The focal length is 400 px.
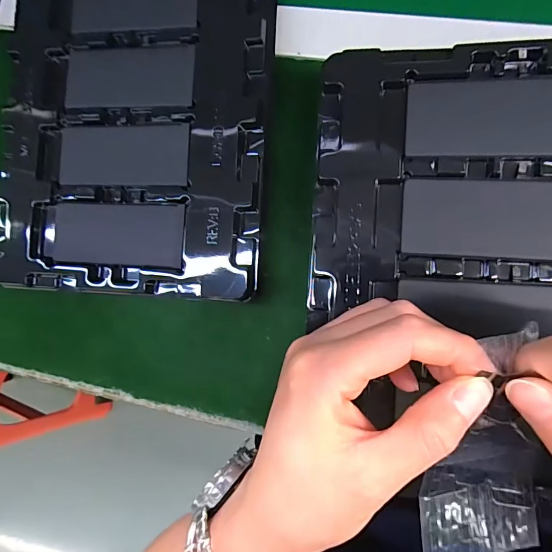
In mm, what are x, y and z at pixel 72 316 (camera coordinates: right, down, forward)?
(-178, 35, 361)

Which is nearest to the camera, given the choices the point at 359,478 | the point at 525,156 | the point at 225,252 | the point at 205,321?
the point at 359,478

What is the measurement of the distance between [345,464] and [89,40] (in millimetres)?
355

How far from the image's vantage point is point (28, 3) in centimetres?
33.7

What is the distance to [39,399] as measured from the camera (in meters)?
1.02

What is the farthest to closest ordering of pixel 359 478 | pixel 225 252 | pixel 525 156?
pixel 225 252, pixel 525 156, pixel 359 478

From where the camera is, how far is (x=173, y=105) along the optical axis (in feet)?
1.00

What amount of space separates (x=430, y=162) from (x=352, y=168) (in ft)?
0.16

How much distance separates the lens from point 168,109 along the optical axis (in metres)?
0.31

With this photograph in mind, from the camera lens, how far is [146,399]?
33.8cm

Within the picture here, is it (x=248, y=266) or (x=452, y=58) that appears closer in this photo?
(x=452, y=58)

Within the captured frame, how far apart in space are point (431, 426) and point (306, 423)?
0.05m

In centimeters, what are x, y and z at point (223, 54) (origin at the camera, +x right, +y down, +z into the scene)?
(-3.9, -16.7, 29.6)

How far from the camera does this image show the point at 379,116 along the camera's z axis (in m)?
0.25

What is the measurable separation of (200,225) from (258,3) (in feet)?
0.57

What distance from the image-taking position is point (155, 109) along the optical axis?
0.31 m

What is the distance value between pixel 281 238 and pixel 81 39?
0.23 meters

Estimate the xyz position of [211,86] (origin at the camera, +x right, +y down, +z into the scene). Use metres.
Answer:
(-0.049, -0.143, 0.299)

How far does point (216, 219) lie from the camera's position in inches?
11.60

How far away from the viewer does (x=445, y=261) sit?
0.789 feet

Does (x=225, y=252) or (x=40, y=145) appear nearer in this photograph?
(x=225, y=252)

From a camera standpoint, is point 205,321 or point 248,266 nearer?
point 248,266

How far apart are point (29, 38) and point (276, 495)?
39.3 centimetres
